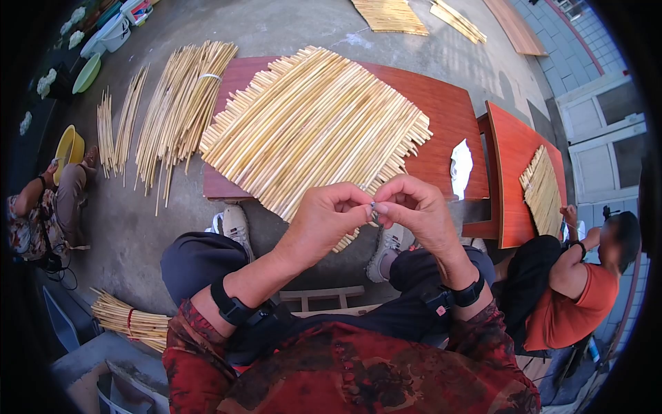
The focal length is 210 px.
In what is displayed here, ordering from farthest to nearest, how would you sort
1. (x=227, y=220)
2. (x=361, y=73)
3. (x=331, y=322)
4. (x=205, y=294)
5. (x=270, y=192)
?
(x=227, y=220), (x=361, y=73), (x=270, y=192), (x=331, y=322), (x=205, y=294)

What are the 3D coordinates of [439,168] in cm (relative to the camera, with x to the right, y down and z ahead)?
(33.1, -11.3, 58.3)

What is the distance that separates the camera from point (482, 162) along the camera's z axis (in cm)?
61.2

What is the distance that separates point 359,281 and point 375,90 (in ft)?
2.02

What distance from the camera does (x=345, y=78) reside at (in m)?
0.53

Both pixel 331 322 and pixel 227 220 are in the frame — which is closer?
pixel 331 322

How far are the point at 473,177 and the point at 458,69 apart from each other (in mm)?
769

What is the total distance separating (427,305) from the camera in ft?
0.85

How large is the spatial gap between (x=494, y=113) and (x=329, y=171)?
674mm

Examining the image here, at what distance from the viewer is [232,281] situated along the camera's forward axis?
0.679ft

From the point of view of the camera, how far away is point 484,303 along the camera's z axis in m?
0.24

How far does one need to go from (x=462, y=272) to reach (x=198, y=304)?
33.7cm

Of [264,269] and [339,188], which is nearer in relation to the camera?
[264,269]

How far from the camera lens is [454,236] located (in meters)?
0.22

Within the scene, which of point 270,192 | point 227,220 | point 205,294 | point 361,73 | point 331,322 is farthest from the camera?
point 227,220

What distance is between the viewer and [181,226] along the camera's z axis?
0.63 metres

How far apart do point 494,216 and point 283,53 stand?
1074 millimetres

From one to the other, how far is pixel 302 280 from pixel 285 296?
8.1 centimetres

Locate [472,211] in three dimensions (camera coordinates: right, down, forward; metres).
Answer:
(0.641, 0.028, 0.814)

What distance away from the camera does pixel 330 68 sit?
52.9 centimetres

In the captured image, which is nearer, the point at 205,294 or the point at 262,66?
the point at 205,294

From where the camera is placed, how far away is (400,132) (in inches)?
21.35

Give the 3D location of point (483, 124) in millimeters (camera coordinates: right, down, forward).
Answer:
(604, -321, 639)
